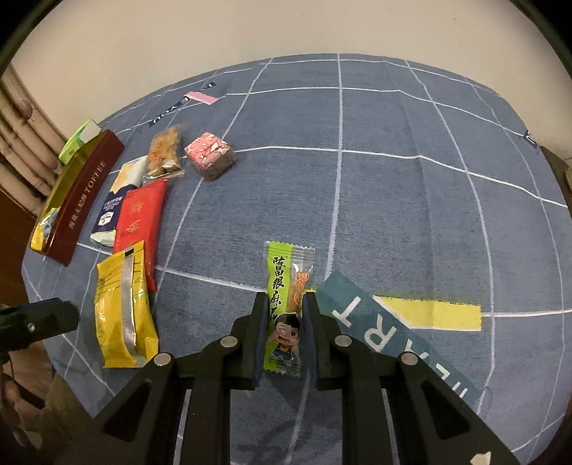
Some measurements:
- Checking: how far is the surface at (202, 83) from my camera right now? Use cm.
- 32.1 cm
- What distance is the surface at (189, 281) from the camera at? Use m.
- 0.150 m
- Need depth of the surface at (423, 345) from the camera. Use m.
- 0.101 m
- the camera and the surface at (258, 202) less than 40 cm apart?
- yes
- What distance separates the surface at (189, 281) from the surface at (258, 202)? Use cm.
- 7.9 cm
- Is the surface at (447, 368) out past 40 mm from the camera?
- yes
